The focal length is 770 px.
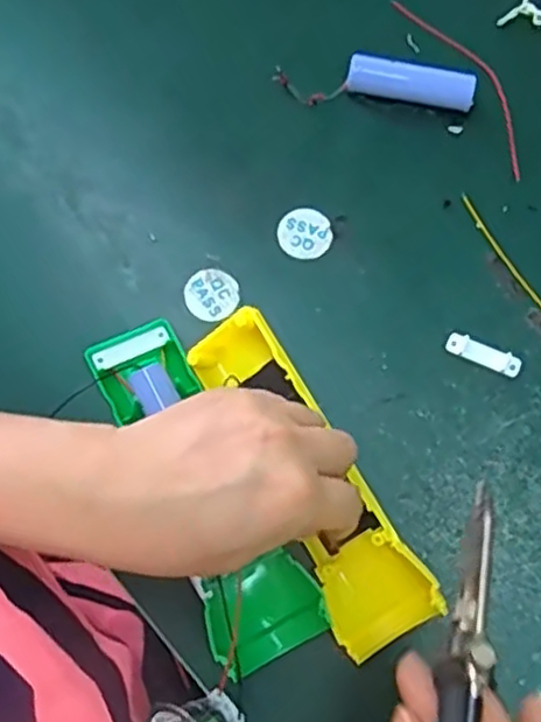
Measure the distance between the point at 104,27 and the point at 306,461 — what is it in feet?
0.928

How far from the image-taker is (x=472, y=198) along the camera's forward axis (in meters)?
0.401

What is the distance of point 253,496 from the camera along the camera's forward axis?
0.901ft

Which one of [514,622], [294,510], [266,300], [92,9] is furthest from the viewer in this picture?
[92,9]

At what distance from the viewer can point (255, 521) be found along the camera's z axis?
27.6 centimetres

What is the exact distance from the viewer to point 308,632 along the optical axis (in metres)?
0.348

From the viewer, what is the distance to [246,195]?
0.406 meters

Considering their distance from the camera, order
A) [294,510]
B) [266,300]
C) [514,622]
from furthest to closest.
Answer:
1. [266,300]
2. [514,622]
3. [294,510]

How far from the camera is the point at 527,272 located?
0.391 metres

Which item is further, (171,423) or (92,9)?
(92,9)

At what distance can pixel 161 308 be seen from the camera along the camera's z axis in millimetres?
395

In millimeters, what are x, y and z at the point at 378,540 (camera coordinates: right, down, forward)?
(47, 79, 332)

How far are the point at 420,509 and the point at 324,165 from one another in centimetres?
18.5

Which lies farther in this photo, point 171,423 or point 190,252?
point 190,252

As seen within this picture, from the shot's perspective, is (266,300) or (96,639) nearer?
(96,639)

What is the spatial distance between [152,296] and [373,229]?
119 mm

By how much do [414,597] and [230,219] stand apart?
8.19 inches

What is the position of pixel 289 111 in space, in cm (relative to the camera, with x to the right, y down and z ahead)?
(1.1, -13.3, 41.8)

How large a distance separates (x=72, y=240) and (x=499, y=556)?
26.5 cm

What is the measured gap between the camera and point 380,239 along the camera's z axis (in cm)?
39.8

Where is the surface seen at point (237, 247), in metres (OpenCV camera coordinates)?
(-0.017, -0.058, 0.399)

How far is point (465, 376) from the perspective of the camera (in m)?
0.378

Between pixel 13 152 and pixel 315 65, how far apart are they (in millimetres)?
167
